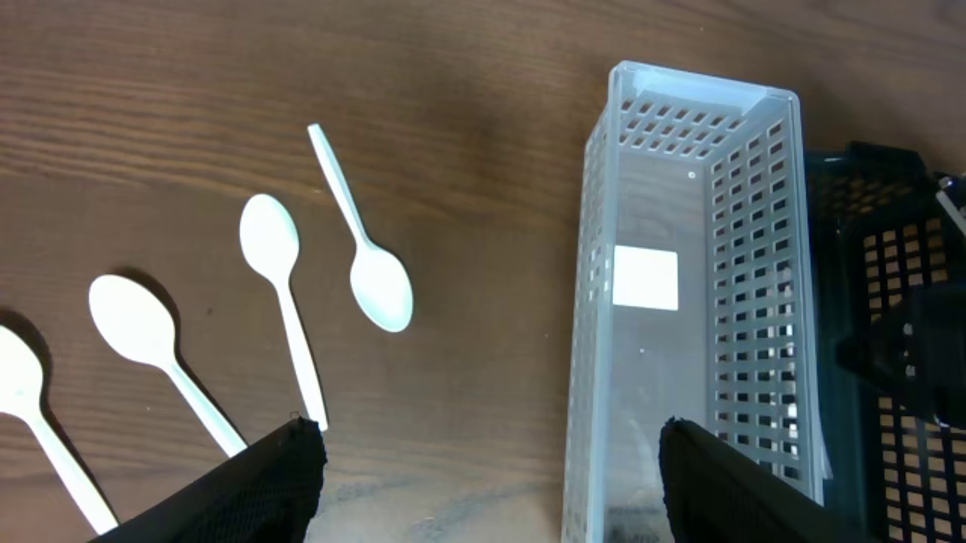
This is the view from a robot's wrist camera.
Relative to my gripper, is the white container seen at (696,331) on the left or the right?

I'm going with right.

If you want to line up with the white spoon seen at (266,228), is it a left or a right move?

Left!

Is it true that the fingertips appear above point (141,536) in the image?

Yes.

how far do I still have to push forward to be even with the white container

24.0 cm forward.

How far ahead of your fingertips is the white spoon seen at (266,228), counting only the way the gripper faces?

Something like 24.7 cm.

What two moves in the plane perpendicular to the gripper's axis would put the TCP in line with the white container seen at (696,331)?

You'd move 15.8 cm right and 12.9 cm down.

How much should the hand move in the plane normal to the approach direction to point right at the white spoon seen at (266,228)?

You'd move 15.3 cm left and 5.0 cm down.

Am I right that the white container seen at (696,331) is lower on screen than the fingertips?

No.

